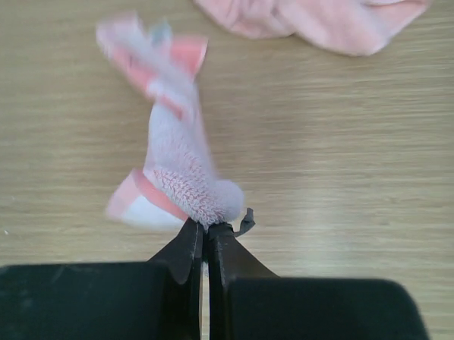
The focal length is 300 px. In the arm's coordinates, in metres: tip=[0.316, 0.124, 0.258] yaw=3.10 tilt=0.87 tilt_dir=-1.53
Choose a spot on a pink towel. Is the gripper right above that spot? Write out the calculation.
Pink towel: at (348, 26)
Where the gripper would land: (229, 192)
Offset right in the image ~ 0.147 m
Offset up in the image ~ 0.206 m
Image right, in the arm's axes = (cos(yaw), sin(yaw)) = (cos(3.10), sin(3.10)) = (-0.999, 0.042)
Image up, in the arm's axes = (-sin(yaw), cos(yaw)) = (-0.042, -0.999)
Move = offset right * image right + offset up * image up = 0.147 * (-0.999, 0.042) + 0.206 * (-0.042, -0.999) = (-0.156, -0.200) m
Goal = tip + move = (0.316, 0.124) + (-0.156, -0.200) = (0.160, -0.076) m
Length of the move = sqrt((-0.156)**2 + (-0.200)**2) = 0.254 m
Lined up (within 0.02 m)? 0.254 >= 0.02, so no
